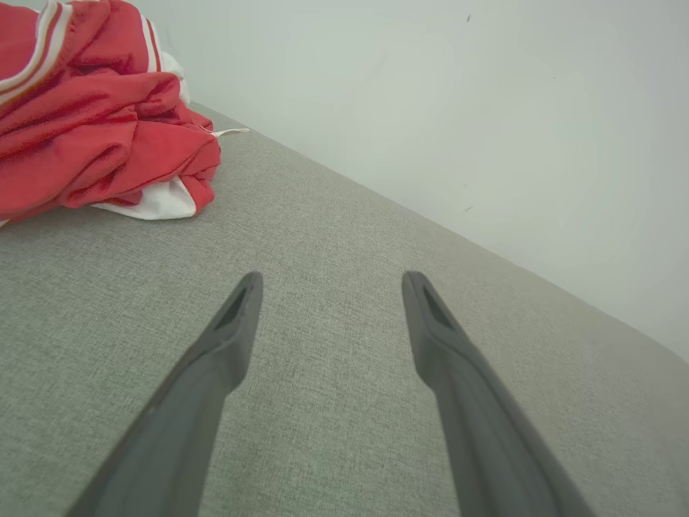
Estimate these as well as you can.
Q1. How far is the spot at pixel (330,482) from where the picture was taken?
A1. 17.1 cm

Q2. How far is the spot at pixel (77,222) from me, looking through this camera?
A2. 20.6 cm

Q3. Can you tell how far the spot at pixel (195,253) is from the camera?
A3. 22.9 cm

